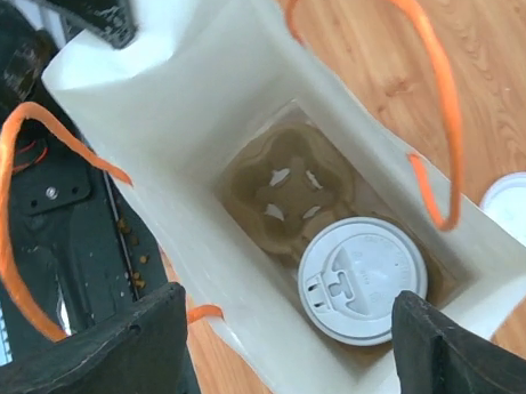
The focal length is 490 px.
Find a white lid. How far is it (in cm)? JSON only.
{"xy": [361, 264], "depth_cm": 35.1}
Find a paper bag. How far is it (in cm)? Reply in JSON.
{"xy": [169, 101], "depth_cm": 29.0}
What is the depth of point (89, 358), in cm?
8.9
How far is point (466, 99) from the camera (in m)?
0.519
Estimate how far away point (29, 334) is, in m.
0.443
